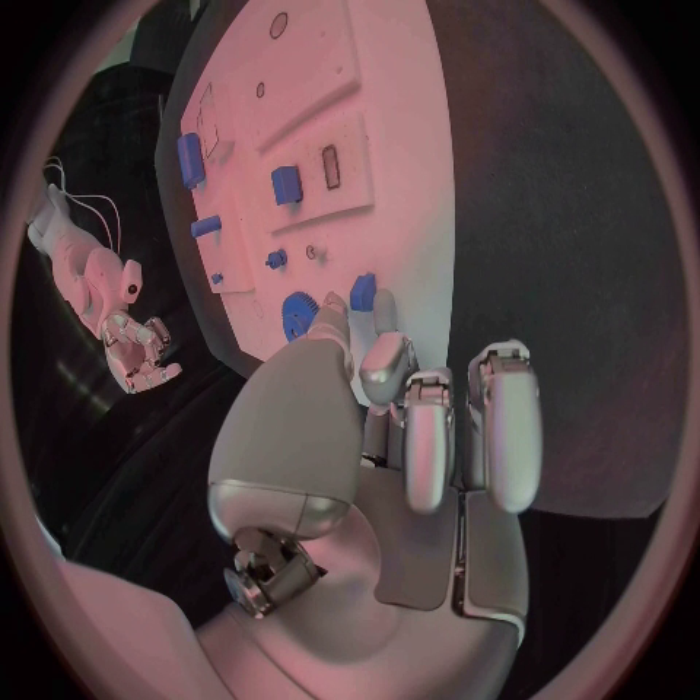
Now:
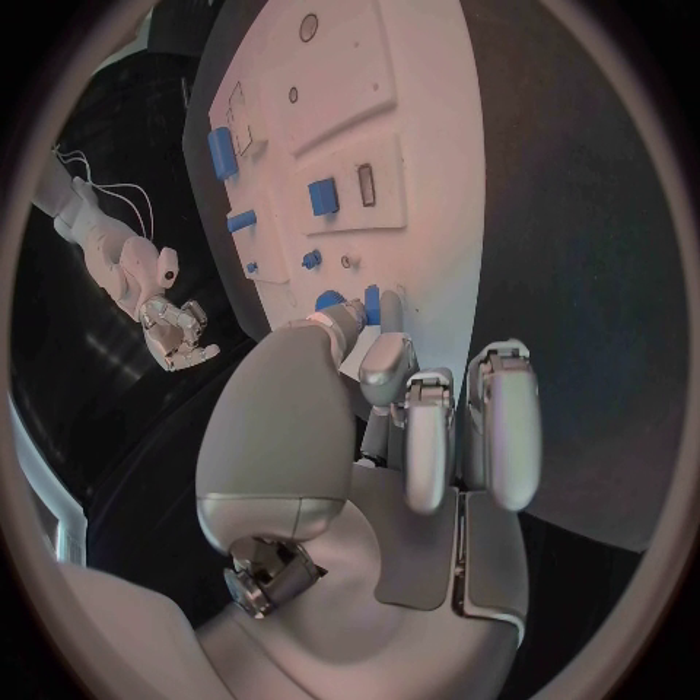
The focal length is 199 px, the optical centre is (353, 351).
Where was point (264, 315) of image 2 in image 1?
[232, 333]
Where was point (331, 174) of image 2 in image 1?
[295, 161]
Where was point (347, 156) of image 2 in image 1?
[311, 141]
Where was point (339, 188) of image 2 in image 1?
[302, 175]
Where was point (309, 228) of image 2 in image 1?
[274, 224]
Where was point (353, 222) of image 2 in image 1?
[318, 209]
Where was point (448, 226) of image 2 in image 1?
[417, 199]
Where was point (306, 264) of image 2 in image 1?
[271, 264]
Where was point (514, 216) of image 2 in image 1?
[484, 179]
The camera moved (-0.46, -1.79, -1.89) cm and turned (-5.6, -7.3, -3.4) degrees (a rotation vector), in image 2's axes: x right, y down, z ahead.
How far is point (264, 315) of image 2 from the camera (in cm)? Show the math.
In image 1: (232, 333)
Lens distortion: too large to triangulate
Depth by eye ~ 41.8 cm
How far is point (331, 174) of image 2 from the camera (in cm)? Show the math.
In image 1: (295, 161)
Lens distortion: too large to triangulate
Depth by eye ~ 13.6 cm
